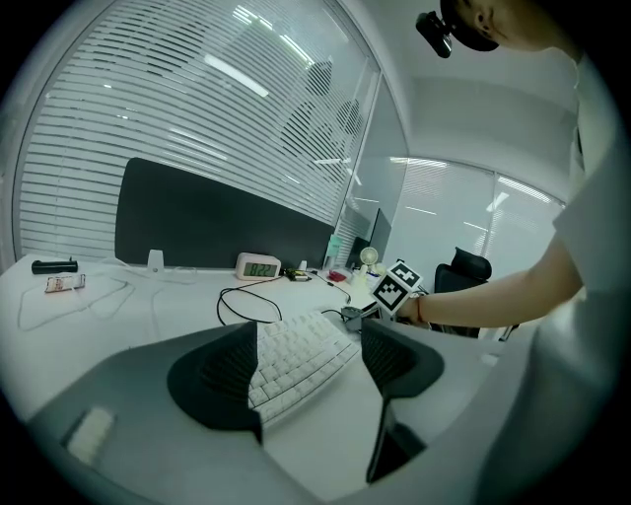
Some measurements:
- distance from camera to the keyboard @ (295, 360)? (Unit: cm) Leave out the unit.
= 18.5
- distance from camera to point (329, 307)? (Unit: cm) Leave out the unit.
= 44.0
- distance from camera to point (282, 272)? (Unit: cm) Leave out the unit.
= 57.8
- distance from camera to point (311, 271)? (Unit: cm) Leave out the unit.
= 71.8
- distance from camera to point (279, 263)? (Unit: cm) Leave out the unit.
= 48.9
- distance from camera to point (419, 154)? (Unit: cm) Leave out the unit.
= 165.2
